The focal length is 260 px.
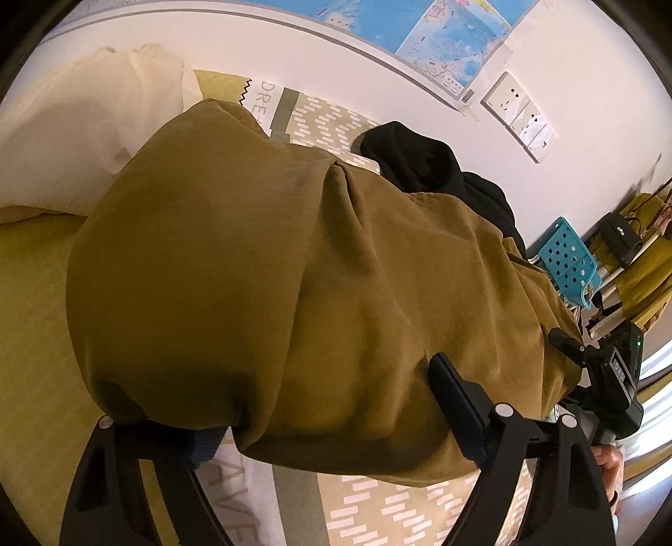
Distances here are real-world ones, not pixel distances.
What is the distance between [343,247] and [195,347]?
75 mm

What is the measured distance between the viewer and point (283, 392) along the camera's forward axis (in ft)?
0.246

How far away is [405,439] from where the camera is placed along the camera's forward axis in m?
0.080

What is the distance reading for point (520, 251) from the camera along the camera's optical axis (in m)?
0.400

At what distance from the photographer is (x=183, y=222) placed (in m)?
0.074

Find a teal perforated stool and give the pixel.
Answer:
(567, 261)

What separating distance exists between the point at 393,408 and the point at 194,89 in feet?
0.976

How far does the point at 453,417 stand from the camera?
78mm

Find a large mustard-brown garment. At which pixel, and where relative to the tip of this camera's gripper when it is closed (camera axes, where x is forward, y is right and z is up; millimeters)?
(294, 273), offset (-44, -13, 38)

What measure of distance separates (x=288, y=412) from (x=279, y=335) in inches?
0.99

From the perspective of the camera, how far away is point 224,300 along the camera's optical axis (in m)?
0.069

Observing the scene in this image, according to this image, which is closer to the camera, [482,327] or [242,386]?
[242,386]

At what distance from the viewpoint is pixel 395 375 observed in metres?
0.087

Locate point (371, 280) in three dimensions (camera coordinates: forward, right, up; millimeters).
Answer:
(106, 15, 2)

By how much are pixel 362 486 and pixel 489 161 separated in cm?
58.4

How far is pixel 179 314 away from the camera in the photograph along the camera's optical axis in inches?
2.43

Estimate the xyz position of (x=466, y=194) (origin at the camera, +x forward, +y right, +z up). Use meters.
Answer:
(0.377, 0.221, 0.151)

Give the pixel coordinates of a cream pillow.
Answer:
(84, 126)

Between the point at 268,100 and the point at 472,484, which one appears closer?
the point at 472,484

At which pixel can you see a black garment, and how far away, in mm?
(420, 160), 357 mm
